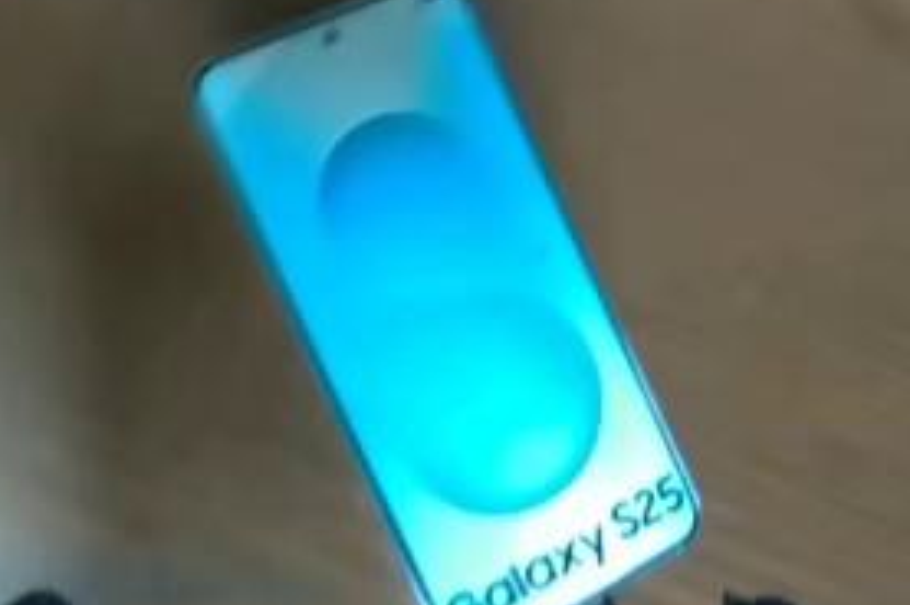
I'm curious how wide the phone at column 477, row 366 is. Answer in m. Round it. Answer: 0.07 metres.
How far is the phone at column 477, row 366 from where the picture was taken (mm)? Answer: 237 millimetres.
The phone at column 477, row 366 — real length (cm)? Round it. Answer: 14 centimetres.
